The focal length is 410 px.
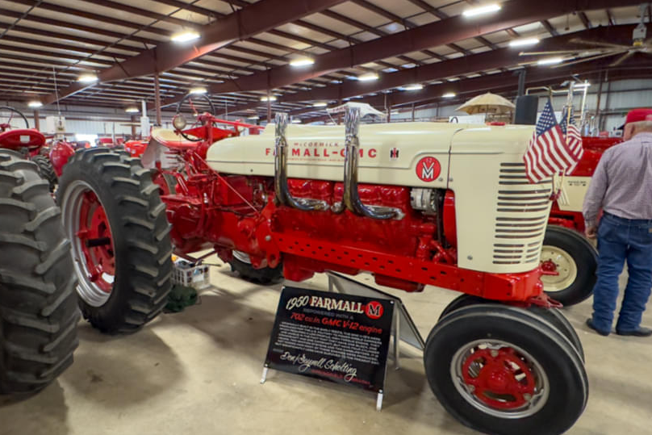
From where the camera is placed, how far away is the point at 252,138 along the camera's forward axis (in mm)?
2762

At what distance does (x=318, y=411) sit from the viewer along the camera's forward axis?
2073 mm

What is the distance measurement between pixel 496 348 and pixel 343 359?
834 millimetres

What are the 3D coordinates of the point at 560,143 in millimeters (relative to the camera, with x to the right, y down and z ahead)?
(910, -287, 1528)

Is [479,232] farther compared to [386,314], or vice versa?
[386,314]

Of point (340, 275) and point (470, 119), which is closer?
point (340, 275)

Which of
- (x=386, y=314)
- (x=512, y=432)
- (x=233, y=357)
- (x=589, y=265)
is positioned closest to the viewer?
(x=512, y=432)

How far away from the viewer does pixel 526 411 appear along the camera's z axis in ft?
5.83

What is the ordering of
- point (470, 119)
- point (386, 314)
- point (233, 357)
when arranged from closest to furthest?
point (386, 314) < point (233, 357) < point (470, 119)

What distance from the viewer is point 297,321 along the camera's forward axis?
2423 mm

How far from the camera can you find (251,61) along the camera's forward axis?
44.8 feet

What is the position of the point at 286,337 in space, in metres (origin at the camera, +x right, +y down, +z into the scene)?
(-0.23, 0.72, 2.42)

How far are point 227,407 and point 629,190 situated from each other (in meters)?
2.95

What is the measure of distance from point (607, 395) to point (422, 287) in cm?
121

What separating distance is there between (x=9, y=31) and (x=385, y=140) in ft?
38.9

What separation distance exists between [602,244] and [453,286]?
1.79 metres

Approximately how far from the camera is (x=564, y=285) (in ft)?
11.5

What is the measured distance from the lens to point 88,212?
125 inches

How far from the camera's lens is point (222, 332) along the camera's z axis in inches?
119

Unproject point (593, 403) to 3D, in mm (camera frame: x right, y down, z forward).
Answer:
(1473, 1023, 2115)

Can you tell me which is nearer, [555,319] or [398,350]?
[555,319]

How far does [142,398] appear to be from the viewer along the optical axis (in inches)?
87.2

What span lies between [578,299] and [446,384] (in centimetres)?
227
